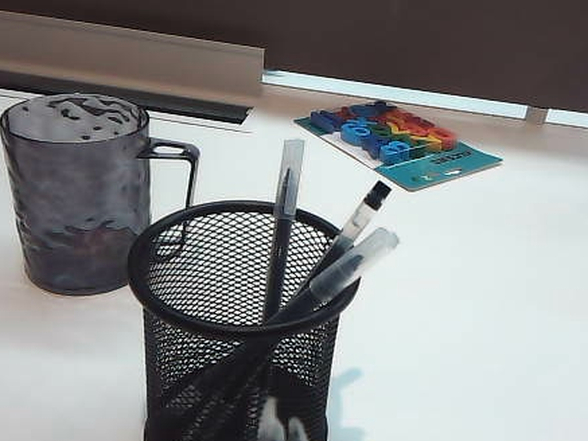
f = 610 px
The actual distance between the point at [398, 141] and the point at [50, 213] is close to 13.7 in.
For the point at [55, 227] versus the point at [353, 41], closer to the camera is the point at [55, 227].
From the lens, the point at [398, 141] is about 23.3 in away.
